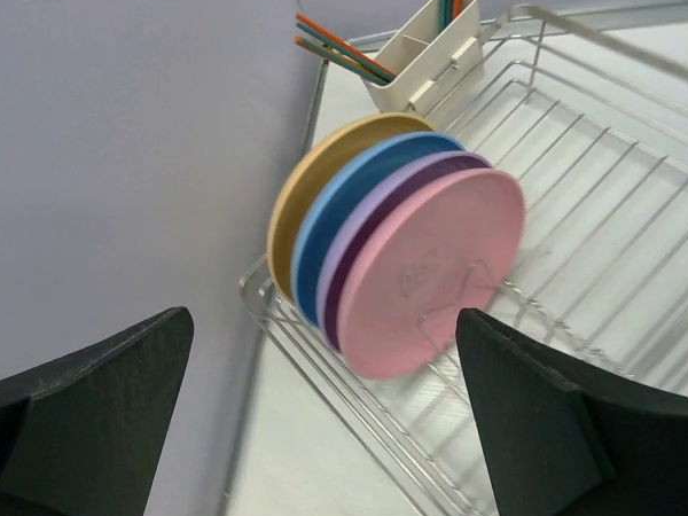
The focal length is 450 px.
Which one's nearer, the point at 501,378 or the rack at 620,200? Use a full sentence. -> Of the point at 501,378 and the rack at 620,200, the shallower in depth is the point at 501,378.
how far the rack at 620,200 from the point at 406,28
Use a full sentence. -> distance from the rack at 620,200 to the point at 406,28 is roughly 10.6 inches
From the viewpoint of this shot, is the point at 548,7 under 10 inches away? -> No.
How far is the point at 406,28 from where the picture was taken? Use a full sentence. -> Relative to the camera, the point at 406,28 sits at a depth of 17.0 inches.
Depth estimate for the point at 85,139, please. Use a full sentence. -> The distance between the camera and the point at 85,139 comes out to 12.6 inches.
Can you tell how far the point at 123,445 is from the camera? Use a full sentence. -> The point at 123,445 appears at a camera distance of 4.0 inches.
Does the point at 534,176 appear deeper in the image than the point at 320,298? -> Yes.
